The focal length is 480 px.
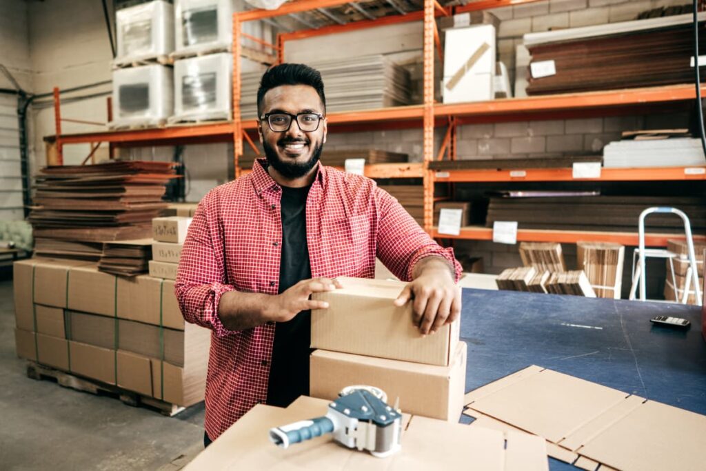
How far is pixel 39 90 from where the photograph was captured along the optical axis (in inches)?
309

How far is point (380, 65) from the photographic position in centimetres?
392

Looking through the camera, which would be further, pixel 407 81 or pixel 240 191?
pixel 407 81

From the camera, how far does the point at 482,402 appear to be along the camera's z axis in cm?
124

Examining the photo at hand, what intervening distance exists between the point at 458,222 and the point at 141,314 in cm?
233

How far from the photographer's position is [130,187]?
3543 mm

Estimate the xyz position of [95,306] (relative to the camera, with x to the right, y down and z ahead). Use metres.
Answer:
(-1.74, 0.48, 3.26)

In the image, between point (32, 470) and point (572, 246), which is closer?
point (32, 470)

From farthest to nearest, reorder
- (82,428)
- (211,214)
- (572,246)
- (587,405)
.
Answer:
(572,246) > (82,428) > (211,214) > (587,405)

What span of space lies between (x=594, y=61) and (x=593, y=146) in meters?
0.86

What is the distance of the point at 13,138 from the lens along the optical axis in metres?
7.89

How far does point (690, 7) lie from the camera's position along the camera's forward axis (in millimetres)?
3389

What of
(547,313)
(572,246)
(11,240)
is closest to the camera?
(547,313)

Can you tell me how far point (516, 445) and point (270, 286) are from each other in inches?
33.4

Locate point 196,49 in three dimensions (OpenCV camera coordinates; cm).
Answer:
(-145, -172, 446)

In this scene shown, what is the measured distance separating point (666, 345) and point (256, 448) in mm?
1530

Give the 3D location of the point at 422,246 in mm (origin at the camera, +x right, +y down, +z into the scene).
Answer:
(215, 34, 1492)

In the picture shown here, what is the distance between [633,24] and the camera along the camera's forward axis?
10.4 ft

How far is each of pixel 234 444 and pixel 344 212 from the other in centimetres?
86

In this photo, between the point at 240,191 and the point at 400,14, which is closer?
the point at 240,191

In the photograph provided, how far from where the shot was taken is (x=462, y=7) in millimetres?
4094

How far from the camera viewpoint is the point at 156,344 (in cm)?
303

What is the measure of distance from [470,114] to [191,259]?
315 centimetres
